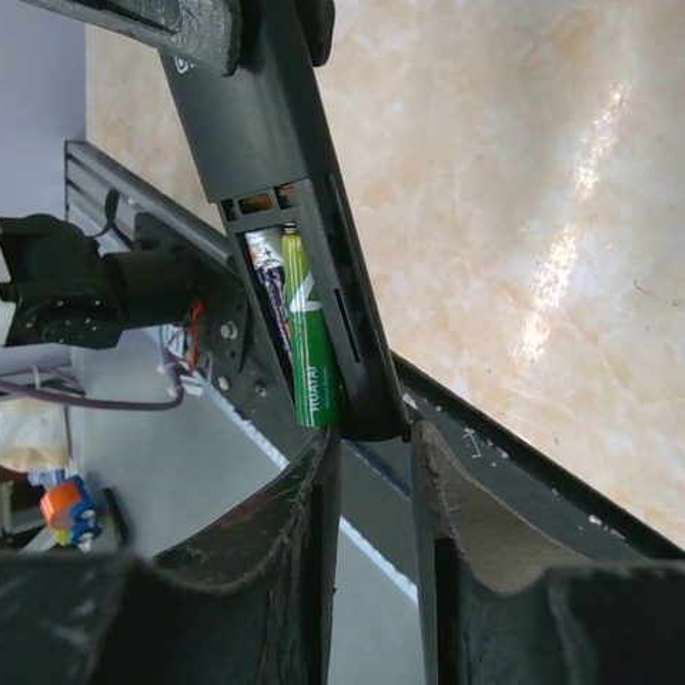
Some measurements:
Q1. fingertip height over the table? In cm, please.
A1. I'd estimate 14.9 centimeters.

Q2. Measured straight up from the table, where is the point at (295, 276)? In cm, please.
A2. Its height is 16.6 centimeters.

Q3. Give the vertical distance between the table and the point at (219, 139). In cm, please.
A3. Its height is 17.6 centimeters.

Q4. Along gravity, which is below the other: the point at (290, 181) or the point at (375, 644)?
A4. The point at (375, 644) is lower.

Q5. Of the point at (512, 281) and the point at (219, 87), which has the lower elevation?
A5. It's the point at (512, 281).

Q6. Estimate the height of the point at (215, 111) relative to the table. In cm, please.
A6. It's 17.7 centimeters up.

